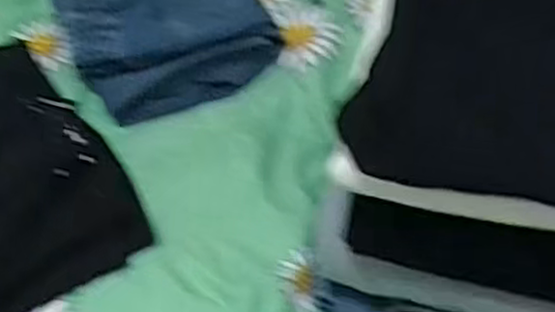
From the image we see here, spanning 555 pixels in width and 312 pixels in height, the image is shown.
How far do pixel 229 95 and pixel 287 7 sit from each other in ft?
0.529

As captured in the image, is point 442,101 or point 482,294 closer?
point 442,101

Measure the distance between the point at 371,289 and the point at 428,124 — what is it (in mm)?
164

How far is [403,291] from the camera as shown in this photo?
61.4 centimetres

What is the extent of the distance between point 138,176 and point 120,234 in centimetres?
7.8

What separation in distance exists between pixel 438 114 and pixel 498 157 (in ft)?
0.156

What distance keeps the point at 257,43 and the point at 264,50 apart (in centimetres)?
1.0

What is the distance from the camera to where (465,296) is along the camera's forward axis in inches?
23.93

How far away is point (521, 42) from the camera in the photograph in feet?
1.661

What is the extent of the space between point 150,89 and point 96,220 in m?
0.184

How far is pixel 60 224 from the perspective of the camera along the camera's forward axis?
0.672 metres

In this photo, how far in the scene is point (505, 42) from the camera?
50.9cm

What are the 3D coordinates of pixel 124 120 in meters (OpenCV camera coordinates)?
(-0.163, -0.038, 0.804)

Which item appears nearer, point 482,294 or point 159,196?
point 482,294

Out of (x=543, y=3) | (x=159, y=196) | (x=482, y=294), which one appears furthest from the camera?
(x=159, y=196)

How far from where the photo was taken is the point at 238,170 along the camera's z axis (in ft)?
2.483

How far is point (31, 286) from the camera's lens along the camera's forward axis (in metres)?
0.667

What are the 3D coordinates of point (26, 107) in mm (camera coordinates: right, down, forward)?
(-231, -45, 693)

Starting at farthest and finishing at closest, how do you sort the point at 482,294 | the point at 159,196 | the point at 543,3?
the point at 159,196 → the point at 482,294 → the point at 543,3

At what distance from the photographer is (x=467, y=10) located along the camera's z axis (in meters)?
0.515

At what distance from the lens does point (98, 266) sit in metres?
0.691

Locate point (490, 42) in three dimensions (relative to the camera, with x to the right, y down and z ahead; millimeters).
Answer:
(135, -71, 512)
